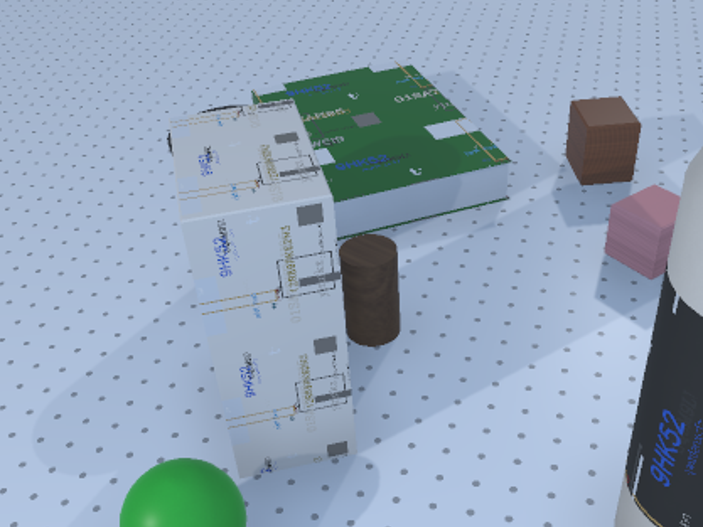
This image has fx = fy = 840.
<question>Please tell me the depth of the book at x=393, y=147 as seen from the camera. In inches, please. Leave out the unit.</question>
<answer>25.5</answer>
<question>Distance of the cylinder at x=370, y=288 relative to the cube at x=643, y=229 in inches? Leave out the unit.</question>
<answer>7.2</answer>
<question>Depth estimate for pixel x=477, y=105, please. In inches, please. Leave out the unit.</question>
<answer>30.4</answer>
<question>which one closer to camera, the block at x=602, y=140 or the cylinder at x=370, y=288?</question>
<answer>cylinder</answer>
